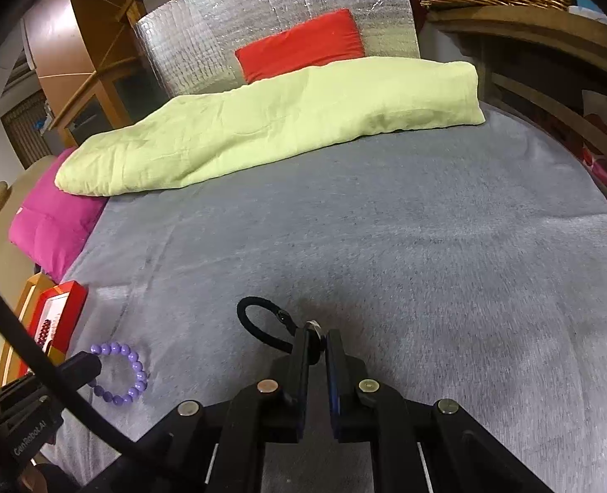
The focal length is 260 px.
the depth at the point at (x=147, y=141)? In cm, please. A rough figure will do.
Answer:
Roughly 39 cm.
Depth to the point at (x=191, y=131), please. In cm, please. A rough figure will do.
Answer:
I'd say 37 cm.
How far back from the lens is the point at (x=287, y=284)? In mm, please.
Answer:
The depth is 200 mm.
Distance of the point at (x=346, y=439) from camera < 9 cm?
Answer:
yes
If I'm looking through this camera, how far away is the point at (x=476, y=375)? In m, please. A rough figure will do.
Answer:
0.11 m or so.
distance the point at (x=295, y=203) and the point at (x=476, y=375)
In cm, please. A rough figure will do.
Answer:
Roughly 23 cm.
